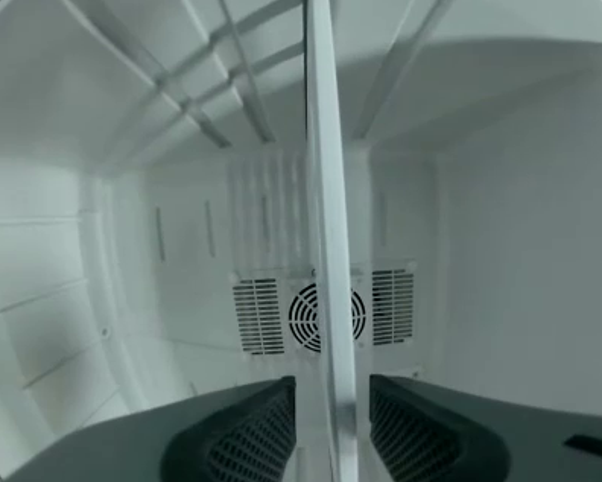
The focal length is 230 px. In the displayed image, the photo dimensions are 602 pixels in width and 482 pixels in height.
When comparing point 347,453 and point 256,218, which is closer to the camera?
point 347,453

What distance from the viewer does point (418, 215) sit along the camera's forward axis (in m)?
0.225

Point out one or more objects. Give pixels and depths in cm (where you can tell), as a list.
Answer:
- round fan grille (304, 315): 23.0 cm
- thin white grid shelf (321, 180)

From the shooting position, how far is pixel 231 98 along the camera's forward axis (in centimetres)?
13.1

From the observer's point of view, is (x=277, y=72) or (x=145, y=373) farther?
(x=145, y=373)

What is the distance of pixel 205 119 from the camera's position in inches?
6.01

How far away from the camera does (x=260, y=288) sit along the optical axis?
0.774 feet

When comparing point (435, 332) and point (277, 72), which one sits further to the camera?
point (435, 332)

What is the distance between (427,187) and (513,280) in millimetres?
130

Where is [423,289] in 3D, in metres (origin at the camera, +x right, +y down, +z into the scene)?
(0.137, 0.054, 0.230)

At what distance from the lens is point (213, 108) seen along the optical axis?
14.1 cm

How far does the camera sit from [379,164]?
223 millimetres

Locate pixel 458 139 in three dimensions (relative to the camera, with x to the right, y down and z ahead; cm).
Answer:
(14.3, -10.0, 17.7)

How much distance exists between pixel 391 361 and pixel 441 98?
0.267m

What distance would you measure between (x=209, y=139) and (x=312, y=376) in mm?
263

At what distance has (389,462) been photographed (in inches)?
2.57

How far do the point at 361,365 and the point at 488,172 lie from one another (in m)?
0.240

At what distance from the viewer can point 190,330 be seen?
0.244m
